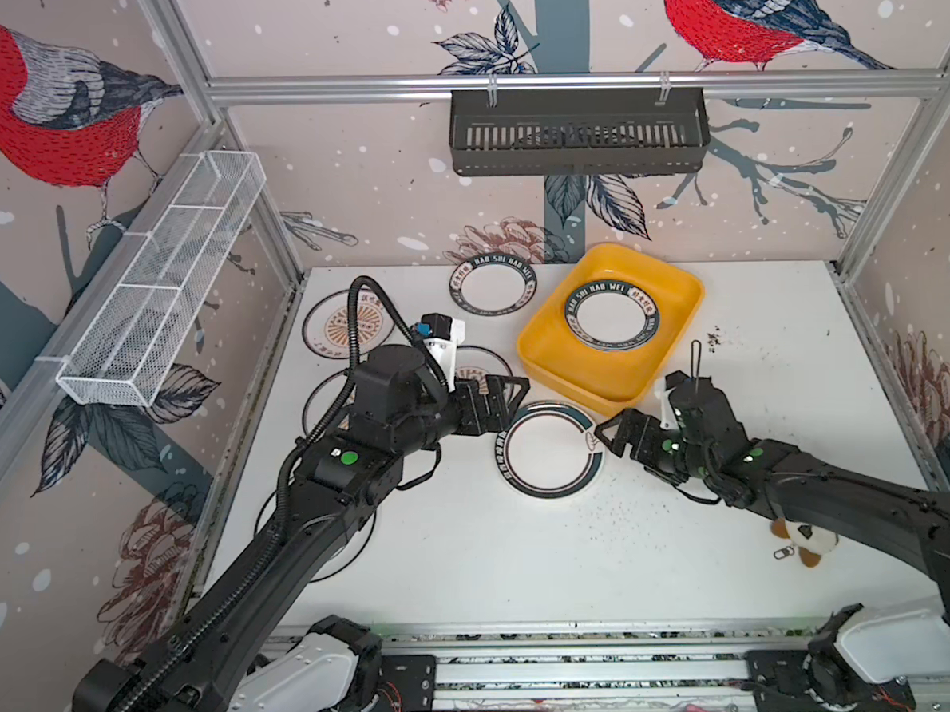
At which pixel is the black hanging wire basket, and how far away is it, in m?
(662, 132), 0.952 m
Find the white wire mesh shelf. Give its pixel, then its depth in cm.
(154, 278), 78.3 cm
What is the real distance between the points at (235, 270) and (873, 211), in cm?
122.3
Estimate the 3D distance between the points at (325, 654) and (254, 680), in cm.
9.0
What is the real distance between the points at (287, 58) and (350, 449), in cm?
68.2
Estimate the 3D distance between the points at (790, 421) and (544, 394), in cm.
42.1
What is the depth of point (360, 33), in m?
0.90
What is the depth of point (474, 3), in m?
0.88
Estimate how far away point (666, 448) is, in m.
0.76
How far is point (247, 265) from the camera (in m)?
1.11
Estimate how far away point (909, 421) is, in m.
1.05
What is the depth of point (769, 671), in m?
0.75
